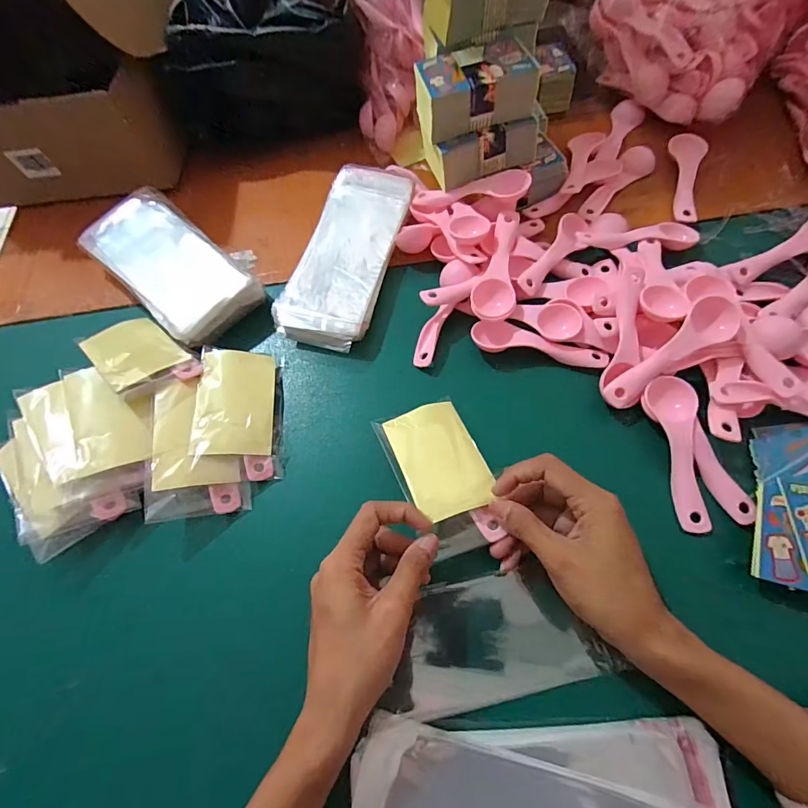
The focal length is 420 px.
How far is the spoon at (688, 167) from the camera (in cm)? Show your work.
Opposite edges: (691, 133), (676, 221)
Actual size parallel to the image plane ≈ 8.8 cm
Apparent size = √((691 - 676)² + (221 - 133)²) = 89 px
Distance from the camera = focal length · actual size / apparent size = 420 · 8.8 / 89 = 41.5 cm
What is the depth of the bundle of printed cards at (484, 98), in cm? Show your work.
Opposite edges: (416, 106), (539, 70)
Actual size parallel to the image plane ≈ 11.3 cm
Apparent size = √((539 - 416)² + (106 - 70)²) = 128 px
Distance from the camera = focal length · actual size / apparent size = 420 · 11.3 / 128 = 37.1 cm
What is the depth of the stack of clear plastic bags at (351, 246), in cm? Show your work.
Opposite edges: (371, 168), (309, 346)
Actual size parallel to the image plane ≈ 18.0 cm
Apparent size = √((371 - 309)² + (346 - 168)²) = 188 px
Distance from the camera = focal length · actual size / apparent size = 420 · 18.0 / 188 = 40.2 cm
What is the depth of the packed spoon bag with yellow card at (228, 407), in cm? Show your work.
Opposite edges: (259, 354), (251, 481)
Actual size parallel to the image plane ≈ 10.5 cm
Apparent size = √((259 - 251)² + (481 - 354)²) = 127 px
Distance from the camera = focal length · actual size / apparent size = 420 · 10.5 / 127 = 34.7 cm
